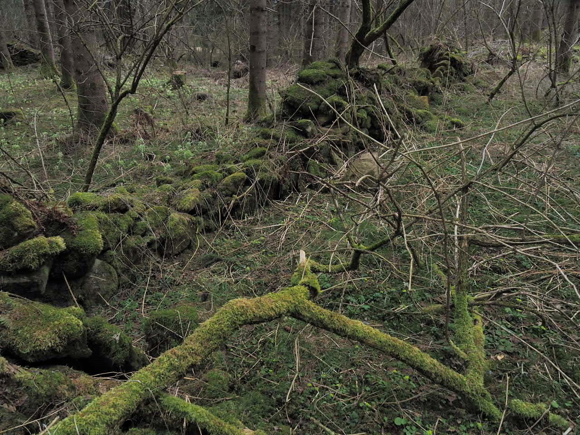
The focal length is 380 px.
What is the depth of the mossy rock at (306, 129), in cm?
588.3
